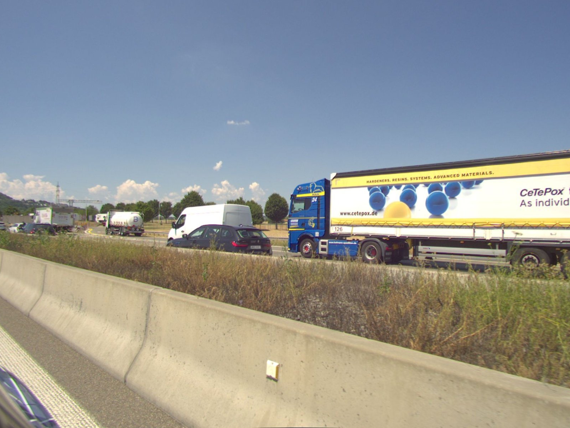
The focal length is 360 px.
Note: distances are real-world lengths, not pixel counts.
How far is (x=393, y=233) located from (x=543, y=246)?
5.12 meters

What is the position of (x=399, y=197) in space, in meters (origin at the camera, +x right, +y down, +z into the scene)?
(4.67, -0.65, 14.22)

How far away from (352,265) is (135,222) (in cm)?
4206

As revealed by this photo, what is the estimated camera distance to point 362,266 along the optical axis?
14.0 metres

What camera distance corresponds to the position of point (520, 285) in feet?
30.0

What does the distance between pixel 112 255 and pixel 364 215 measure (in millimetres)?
10782

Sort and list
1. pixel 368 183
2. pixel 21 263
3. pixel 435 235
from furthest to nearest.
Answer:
pixel 368 183, pixel 435 235, pixel 21 263

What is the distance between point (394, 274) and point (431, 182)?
424 cm

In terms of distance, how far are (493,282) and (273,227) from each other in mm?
6531

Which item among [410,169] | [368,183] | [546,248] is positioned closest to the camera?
[546,248]

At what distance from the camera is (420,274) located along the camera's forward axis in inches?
457

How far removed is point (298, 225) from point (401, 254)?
219 inches

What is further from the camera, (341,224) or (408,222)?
(341,224)

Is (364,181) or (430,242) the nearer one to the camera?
(430,242)

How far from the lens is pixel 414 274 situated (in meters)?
11.6

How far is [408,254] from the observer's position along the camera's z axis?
47.2 ft

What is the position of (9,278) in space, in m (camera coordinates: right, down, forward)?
(-5.54, 1.25, 7.41)

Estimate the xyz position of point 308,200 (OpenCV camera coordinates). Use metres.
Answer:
(1.20, -0.65, 17.70)

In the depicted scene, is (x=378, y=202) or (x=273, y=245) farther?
(x=378, y=202)

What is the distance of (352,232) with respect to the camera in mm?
15774

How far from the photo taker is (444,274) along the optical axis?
1185 cm

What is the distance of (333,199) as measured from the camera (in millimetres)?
16505

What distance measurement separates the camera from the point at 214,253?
303 inches
